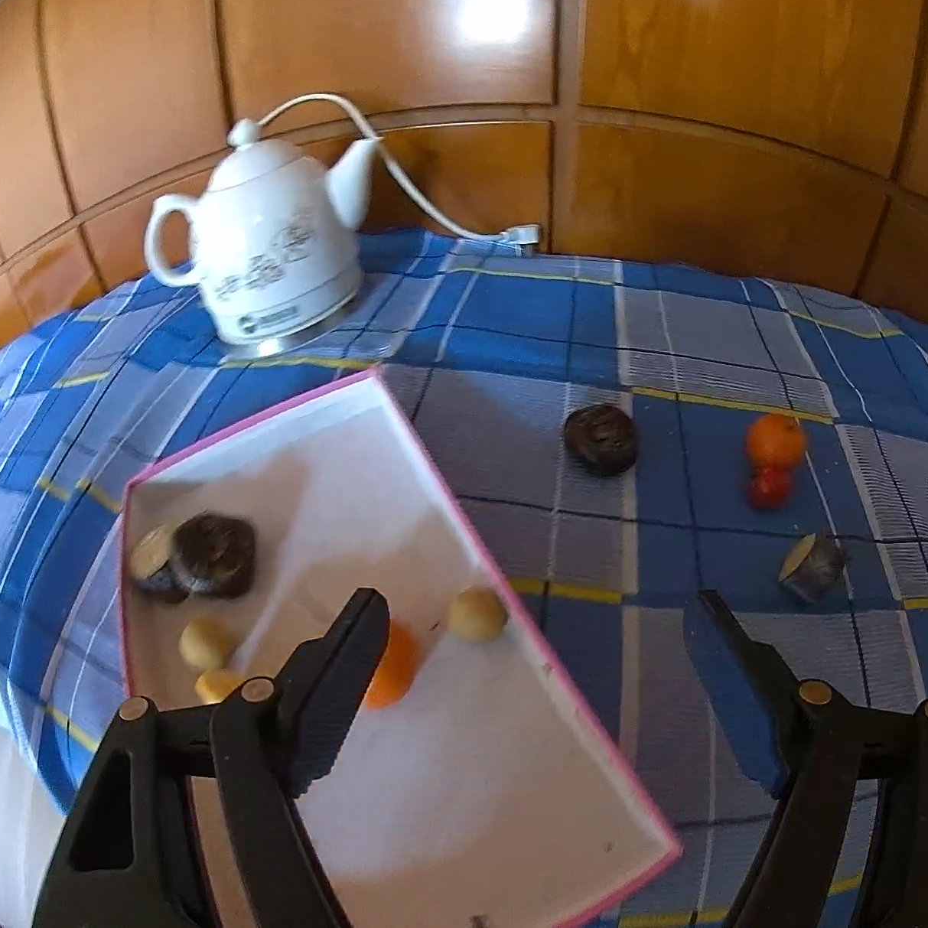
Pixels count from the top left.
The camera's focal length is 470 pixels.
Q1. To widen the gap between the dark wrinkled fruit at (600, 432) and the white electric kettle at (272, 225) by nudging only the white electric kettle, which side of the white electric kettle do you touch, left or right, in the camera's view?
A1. Right

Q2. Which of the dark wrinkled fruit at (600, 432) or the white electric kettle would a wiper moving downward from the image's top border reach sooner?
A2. The white electric kettle

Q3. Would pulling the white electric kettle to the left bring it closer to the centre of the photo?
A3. No

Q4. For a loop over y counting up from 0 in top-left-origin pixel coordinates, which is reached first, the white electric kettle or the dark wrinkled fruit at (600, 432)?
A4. The white electric kettle

